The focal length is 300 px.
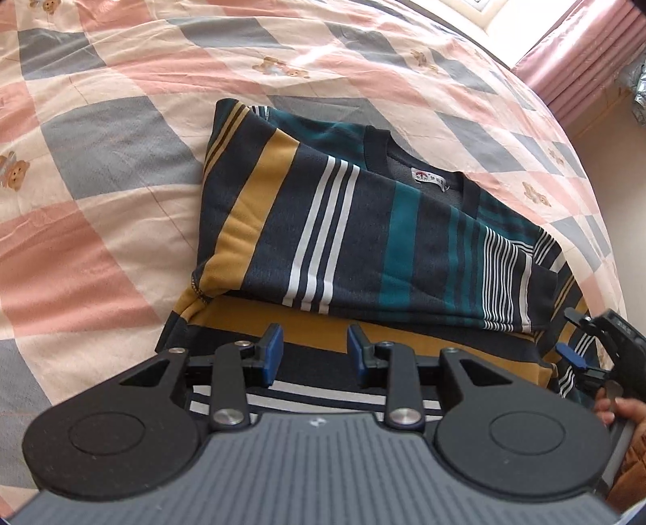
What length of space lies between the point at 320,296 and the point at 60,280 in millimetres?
217

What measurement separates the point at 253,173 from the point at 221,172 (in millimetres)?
28

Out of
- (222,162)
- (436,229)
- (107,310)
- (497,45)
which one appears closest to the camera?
(107,310)

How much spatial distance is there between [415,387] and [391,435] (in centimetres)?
2.0

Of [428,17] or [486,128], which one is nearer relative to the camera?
[486,128]

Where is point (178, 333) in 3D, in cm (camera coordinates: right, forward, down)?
(-10.0, 19.3, 5.4)

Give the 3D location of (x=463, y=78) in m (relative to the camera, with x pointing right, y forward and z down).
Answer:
(0.353, 0.569, -0.435)

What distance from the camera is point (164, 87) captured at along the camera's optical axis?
0.264 meters

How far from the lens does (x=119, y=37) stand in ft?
0.926

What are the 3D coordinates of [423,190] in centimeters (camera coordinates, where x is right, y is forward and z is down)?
(12.6, 33.7, -8.1)

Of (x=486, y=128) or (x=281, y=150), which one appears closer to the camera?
(x=281, y=150)

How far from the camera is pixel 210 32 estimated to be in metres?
0.334

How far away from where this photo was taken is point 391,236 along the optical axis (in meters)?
0.271

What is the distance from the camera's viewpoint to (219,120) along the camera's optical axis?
255 mm

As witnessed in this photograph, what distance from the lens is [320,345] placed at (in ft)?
0.733

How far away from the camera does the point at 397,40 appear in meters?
0.505

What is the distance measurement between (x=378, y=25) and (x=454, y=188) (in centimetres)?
44.9

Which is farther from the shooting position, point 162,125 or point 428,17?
point 428,17

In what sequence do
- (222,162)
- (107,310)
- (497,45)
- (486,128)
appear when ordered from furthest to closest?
1. (497,45)
2. (486,128)
3. (222,162)
4. (107,310)

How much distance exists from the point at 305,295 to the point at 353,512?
0.192 metres

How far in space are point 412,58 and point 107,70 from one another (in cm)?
56.0

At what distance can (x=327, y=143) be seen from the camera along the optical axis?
1.034ft

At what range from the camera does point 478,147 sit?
44.8 centimetres
